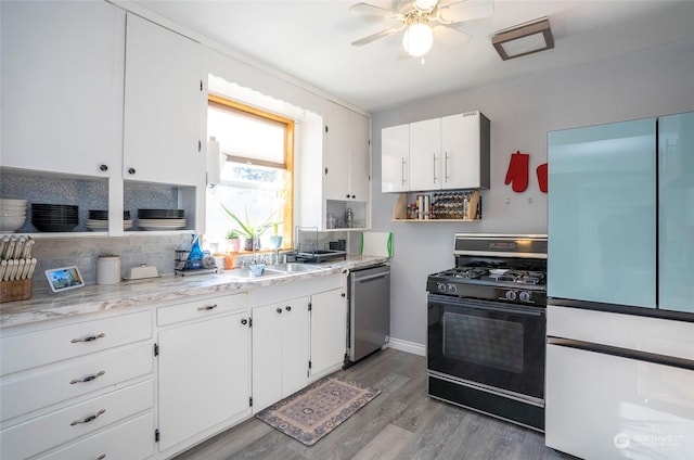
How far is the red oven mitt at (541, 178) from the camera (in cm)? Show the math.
Edge pixels: (543, 163), (543, 193)
True span ~ 25.5 cm
Span in the image = 193 - 163 = 30 px
Focal length ~ 340 px
Depth = focal length * true span / span in the image = 340 * 25.5 / 30 = 289.0 cm
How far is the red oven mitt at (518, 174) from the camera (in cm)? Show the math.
Edge pixels: (522, 153), (515, 192)
True span ~ 35.0 cm
Span in the image = sqrt((522 - 515)**2 + (192 - 153)**2) = 40 px
Depth = focal length * true span / span in the image = 340 * 35.0 / 40 = 297.5 cm
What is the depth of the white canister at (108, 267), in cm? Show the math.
Edge pixels: (108, 254), (108, 285)
True span ~ 18.1 cm
Span in the image = 285 - 254 = 31 px
Depth = focal length * true span / span in the image = 340 * 18.1 / 31 = 198.5 cm
